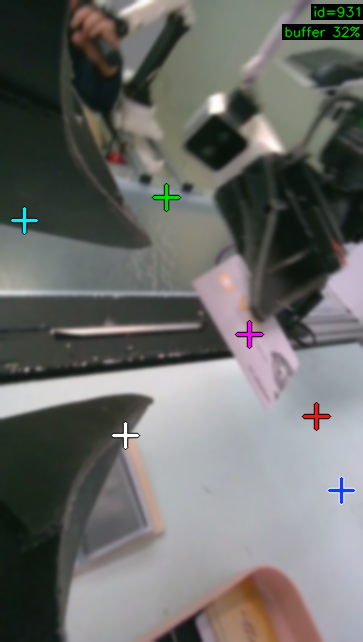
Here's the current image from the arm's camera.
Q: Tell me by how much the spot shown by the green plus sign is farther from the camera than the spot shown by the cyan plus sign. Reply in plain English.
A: Measured from the camera, the spot shown by the green plus sign sits behind the spot shown by the cyan plus sign by 71.2 centimeters.
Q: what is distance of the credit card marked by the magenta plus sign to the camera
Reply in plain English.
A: The distance between the lens and the credit card marked by the magenta plus sign is 19.7 centimeters.
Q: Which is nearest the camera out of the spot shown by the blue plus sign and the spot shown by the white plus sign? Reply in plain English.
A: Between the spot shown by the blue plus sign and the spot shown by the white plus sign, the one more in the foreground is the spot shown by the white plus sign.
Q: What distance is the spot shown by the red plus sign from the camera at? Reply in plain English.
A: By my estimate, the spot shown by the red plus sign is 51.8 centimeters from the camera.
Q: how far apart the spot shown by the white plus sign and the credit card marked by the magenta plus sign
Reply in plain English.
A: The Euclidean distance from the spot shown by the white plus sign to the credit card marked by the magenta plus sign measures 10.7 centimeters.
